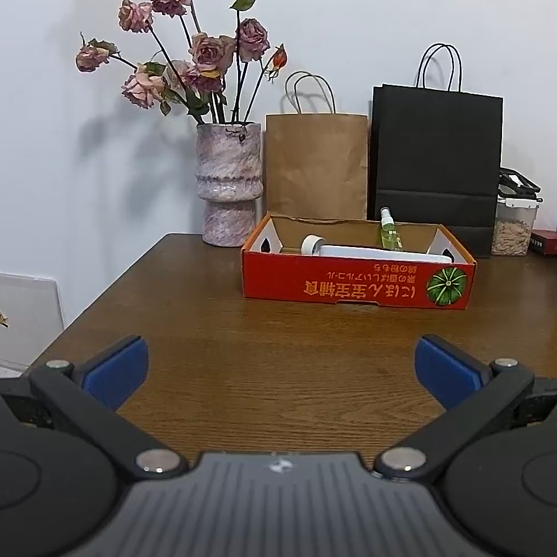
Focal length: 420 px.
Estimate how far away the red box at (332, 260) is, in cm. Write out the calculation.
True span: about 32.8 cm
Edge pixels: (241, 255), (475, 269)
Apparent span = sqrt((475 - 241)^2 + (269 - 255)^2) = 234 px
Distance from the camera = focal length * true span / apparent span = 420 * 32.8 / 234 = 58.9 cm
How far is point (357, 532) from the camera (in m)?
0.044
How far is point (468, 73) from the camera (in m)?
0.806
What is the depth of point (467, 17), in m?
0.770
